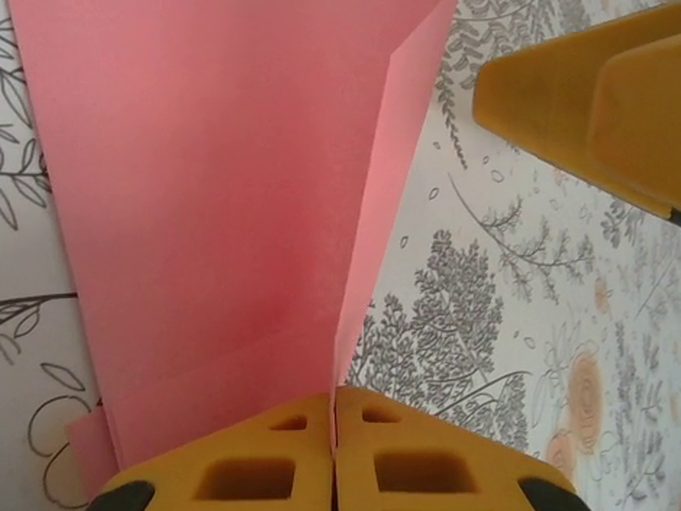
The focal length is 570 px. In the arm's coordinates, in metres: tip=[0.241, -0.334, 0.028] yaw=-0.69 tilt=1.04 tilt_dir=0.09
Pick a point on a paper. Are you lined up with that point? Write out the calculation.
Paper: at (234, 20)
Going straight down, the gripper lands at: (258, 408)
Error right in the picture: about -0.012 m
Error up in the picture: about 0.072 m
Picture right, in the arm's axes = (cos(yaw), sin(yaw)) = (cos(-0.69), sin(-0.69)) = (0.771, -0.637)
Picture up, in the arm's axes = (-sin(yaw), cos(yaw)) = (0.637, 0.771)
Move = error right * picture right + error up * picture up = -0.012 * (0.771, -0.637) + 0.072 * (0.637, 0.771) = (0.037, 0.063) m
New position = tip + move = (0.241, -0.334) + (0.037, 0.063) = (0.278, -0.271) m
Distance to move = sqrt(0.037^2 + 0.063^2) = 0.073 m
Lined up (within 0.02 m)? 0.073 >= 0.02, so no
